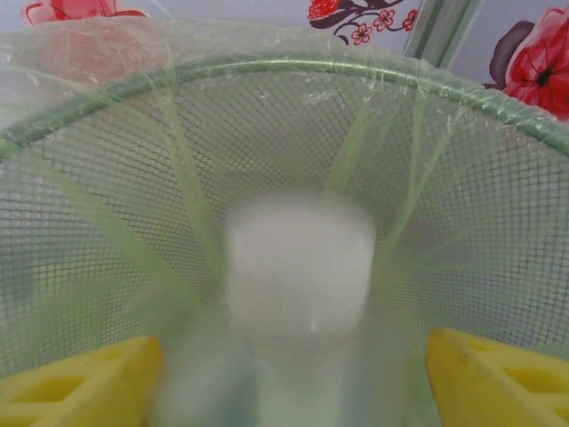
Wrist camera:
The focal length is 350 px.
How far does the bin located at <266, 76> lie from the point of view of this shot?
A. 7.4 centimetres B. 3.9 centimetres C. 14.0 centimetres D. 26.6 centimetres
C
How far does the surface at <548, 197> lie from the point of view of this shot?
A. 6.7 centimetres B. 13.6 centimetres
B
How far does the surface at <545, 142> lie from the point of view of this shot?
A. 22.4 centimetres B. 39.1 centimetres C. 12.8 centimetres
C
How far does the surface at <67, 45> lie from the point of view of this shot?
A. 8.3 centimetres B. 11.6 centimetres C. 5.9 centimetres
B
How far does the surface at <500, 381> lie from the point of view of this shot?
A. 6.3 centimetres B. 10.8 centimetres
A
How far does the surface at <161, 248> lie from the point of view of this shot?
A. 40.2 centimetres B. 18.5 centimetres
B
